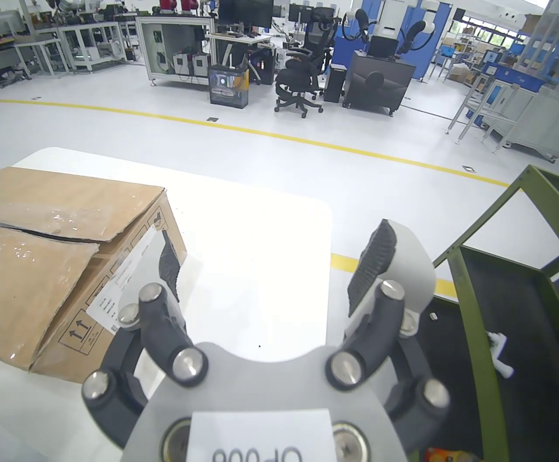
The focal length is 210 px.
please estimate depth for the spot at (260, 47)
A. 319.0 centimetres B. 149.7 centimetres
A

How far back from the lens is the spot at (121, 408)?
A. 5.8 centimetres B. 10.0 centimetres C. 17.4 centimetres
A

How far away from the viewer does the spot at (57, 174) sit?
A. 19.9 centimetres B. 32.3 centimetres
B

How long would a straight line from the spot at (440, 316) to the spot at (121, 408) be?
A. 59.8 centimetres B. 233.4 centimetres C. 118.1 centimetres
C

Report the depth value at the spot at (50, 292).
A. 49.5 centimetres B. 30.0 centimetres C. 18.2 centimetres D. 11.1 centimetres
C

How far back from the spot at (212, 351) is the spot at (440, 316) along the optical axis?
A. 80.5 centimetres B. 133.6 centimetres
A

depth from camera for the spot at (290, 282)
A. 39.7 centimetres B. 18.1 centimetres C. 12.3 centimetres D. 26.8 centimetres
A

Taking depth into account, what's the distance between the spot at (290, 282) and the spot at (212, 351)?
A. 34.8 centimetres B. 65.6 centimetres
A

